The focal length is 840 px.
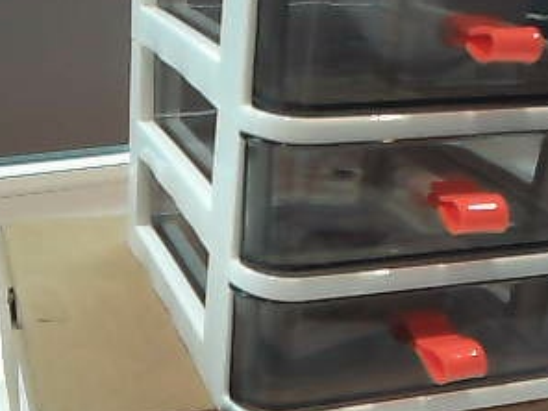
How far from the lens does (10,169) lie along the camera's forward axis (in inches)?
28.43

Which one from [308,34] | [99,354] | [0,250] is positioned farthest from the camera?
[0,250]

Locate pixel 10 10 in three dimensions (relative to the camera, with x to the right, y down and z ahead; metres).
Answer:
(-0.211, -0.157, 0.654)

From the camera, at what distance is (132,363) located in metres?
0.302

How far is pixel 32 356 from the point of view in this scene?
30.1 centimetres

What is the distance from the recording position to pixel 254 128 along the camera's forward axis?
25.0 cm

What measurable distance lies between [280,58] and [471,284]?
0.342 ft

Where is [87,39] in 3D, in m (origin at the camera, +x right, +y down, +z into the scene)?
(-0.157, -0.140, 0.695)

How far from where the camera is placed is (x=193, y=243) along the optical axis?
0.331m

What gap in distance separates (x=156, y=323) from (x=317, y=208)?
100 mm

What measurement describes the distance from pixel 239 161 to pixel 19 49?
0.473 meters

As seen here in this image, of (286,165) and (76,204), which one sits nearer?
(286,165)

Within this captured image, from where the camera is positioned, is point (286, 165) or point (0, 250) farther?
point (0, 250)

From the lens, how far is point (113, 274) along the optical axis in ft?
1.191

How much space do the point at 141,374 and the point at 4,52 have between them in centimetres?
44.9

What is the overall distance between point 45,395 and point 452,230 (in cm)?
14.5

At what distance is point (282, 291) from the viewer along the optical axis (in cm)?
26.6

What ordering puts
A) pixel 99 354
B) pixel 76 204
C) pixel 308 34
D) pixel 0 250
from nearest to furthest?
1. pixel 308 34
2. pixel 99 354
3. pixel 0 250
4. pixel 76 204

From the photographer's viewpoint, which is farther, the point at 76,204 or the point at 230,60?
the point at 76,204

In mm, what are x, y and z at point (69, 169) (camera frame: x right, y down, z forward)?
(-181, -32, 731)

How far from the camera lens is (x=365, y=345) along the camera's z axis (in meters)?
0.287

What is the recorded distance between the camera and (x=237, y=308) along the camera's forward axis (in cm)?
27.1

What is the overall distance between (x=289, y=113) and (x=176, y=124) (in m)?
0.106
